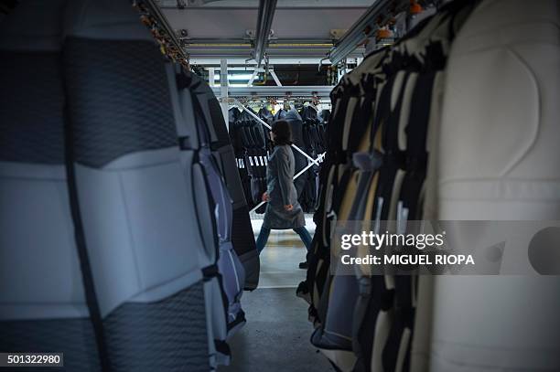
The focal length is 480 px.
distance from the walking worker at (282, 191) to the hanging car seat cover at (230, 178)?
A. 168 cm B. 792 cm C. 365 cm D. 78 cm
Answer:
A
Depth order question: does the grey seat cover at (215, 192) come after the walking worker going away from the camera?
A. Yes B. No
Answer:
B
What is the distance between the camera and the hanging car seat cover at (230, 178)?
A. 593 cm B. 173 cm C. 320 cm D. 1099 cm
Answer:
C
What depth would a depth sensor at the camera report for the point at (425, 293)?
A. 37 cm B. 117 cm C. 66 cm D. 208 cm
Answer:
D
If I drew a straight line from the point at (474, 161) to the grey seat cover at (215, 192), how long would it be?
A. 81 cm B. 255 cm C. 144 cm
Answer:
C
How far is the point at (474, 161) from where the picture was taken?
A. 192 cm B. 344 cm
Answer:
A
